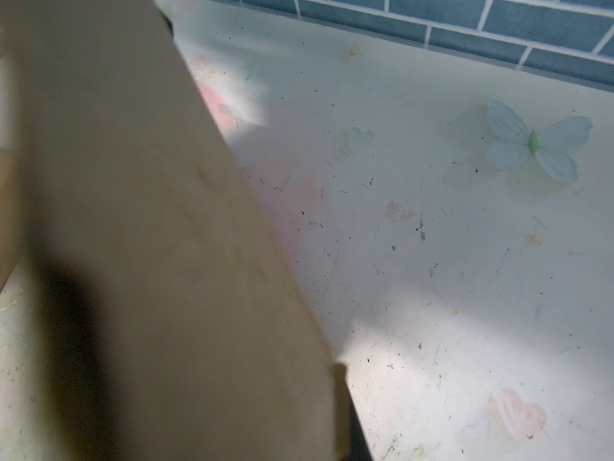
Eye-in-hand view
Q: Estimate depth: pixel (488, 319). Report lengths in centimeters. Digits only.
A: 22.7
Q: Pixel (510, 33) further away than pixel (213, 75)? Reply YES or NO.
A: NO
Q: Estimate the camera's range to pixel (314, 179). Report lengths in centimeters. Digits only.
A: 31.7
